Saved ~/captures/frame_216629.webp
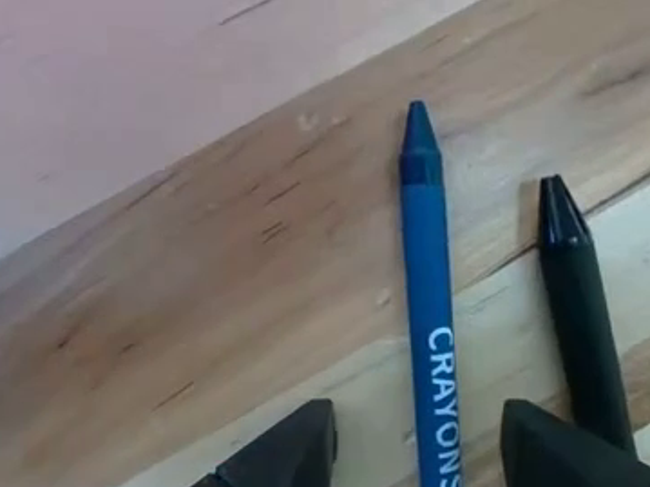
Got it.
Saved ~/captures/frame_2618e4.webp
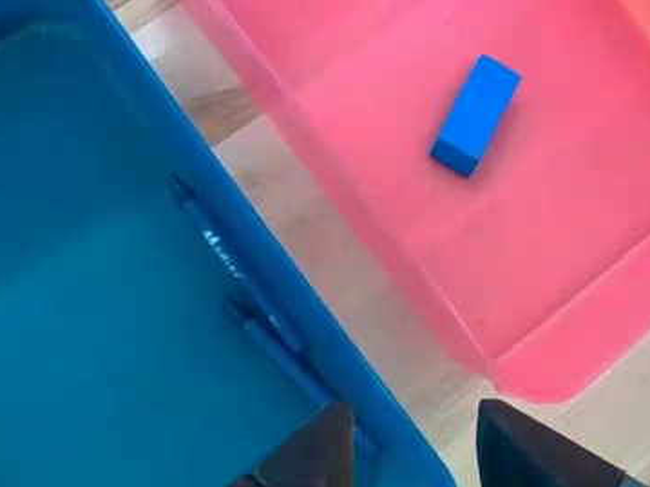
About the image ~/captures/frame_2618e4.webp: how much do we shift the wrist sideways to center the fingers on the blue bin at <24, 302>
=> Best guess: 146 mm left.
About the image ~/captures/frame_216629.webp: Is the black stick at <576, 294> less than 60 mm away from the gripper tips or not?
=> Yes.
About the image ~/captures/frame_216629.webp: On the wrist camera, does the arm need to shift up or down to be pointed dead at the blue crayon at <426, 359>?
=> Nudge it up.
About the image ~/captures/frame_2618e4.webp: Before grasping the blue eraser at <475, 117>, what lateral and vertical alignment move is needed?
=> Roughly 33 mm right and 55 mm up.
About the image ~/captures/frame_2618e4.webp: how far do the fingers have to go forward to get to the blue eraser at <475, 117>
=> 166 mm in the pointing direction.
